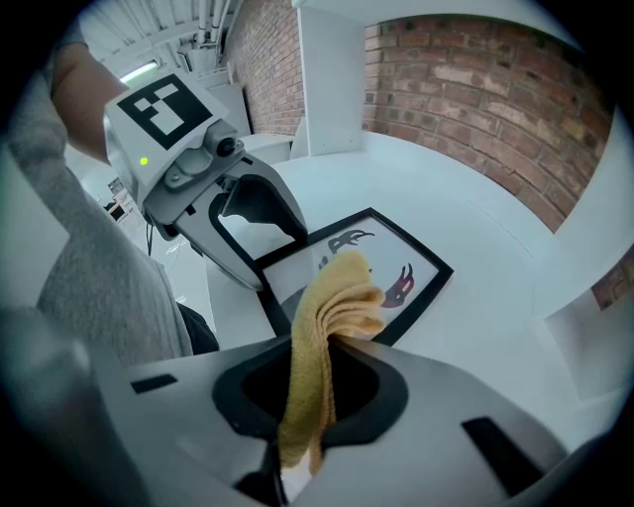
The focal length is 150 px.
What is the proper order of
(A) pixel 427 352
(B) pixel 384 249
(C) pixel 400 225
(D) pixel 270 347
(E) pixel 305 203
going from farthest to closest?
(E) pixel 305 203, (C) pixel 400 225, (B) pixel 384 249, (A) pixel 427 352, (D) pixel 270 347

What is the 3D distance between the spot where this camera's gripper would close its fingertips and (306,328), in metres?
0.018

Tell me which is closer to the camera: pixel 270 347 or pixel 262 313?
pixel 270 347

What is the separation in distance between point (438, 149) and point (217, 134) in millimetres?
587

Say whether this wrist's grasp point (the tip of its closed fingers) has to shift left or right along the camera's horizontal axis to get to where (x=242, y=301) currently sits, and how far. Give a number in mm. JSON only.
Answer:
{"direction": "left", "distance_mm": 73}

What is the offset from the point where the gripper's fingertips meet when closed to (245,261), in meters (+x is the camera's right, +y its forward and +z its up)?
(-0.052, 0.012, 0.051)

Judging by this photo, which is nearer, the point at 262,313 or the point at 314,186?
the point at 262,313

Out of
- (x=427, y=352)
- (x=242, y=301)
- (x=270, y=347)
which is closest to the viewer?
(x=270, y=347)

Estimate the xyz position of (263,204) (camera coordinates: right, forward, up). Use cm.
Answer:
(-6.2, 16.4, 6.4)

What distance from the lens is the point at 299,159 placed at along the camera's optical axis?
0.449m

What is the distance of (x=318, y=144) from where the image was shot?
1.449ft

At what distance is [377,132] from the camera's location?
1.564 ft

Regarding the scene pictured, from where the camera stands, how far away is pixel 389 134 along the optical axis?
0.442m

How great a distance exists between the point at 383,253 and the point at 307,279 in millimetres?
98

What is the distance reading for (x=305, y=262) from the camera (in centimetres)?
17.0

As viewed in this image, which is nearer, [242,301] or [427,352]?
[427,352]

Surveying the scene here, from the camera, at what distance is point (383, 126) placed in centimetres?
44.1

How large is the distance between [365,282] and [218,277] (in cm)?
17.2

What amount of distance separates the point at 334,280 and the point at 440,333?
123mm

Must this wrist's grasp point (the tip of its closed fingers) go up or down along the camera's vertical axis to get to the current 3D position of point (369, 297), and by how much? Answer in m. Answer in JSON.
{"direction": "up", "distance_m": 0.024}

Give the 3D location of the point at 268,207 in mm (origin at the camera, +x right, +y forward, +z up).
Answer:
(-55, 164, 60)

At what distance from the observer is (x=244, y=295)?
6.05 inches

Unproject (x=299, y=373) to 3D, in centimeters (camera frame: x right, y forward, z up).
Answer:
(-1.0, 7.5, -6.6)

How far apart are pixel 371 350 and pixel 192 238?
5.59 inches

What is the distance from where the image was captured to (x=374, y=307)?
10.8 centimetres

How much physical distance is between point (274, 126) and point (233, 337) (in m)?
1.732

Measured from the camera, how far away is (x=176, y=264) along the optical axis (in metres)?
1.329
